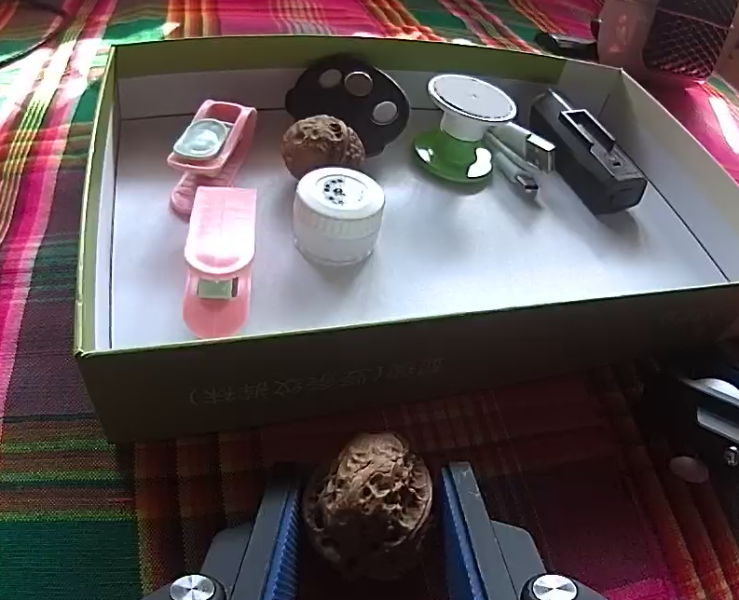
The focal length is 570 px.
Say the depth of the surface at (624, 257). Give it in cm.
20.5 centimeters
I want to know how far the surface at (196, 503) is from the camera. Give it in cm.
11.9 centimeters
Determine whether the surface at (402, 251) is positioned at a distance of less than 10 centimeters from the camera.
no
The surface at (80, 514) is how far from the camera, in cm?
11.1 centimeters
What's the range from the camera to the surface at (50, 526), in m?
0.108 meters
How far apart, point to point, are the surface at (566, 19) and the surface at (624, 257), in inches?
12.7 inches
